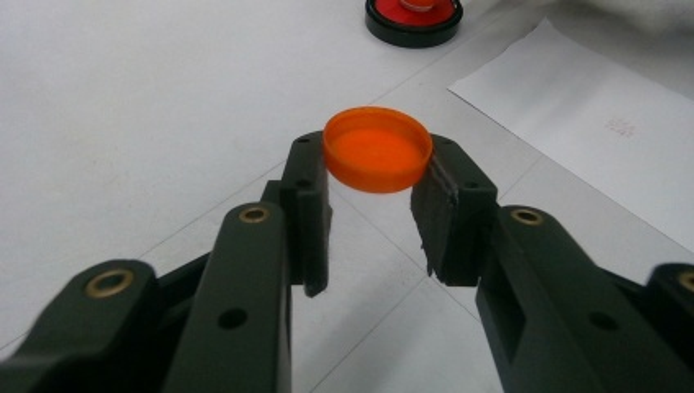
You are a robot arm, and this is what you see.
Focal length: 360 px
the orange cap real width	3.1 cm
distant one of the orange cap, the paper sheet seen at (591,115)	The paper sheet
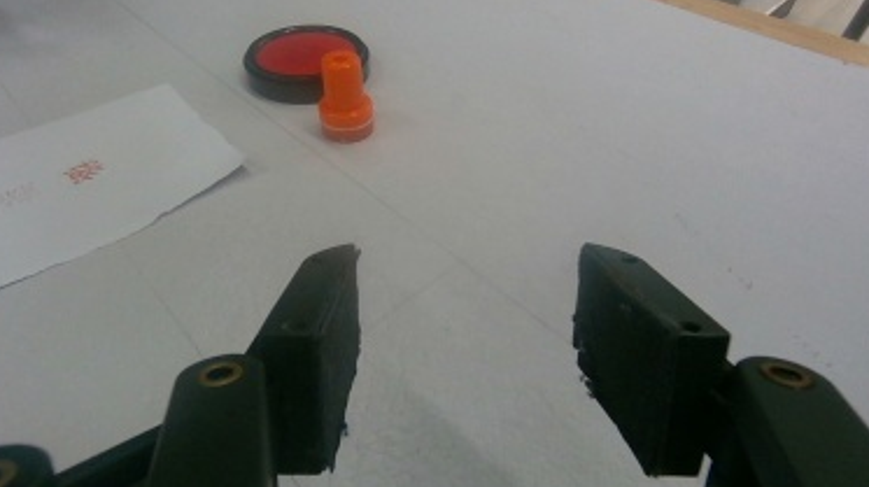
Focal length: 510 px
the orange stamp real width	2.2 cm
